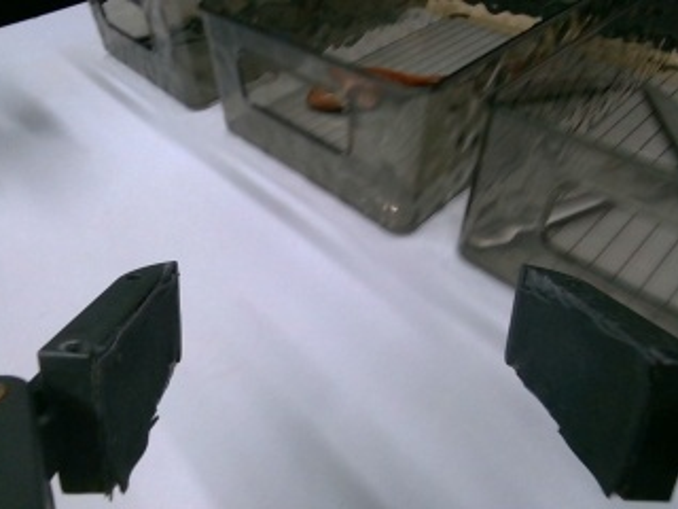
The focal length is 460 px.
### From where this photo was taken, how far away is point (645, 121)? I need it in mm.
I'd say 289 millimetres.

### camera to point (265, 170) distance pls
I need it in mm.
About 263 millimetres from the camera.

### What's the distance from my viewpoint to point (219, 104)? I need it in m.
It's 0.315 metres away.

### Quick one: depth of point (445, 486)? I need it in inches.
About 5.9 inches from the camera.

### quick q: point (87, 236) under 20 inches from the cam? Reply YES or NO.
YES.

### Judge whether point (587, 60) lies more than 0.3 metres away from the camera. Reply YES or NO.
NO.

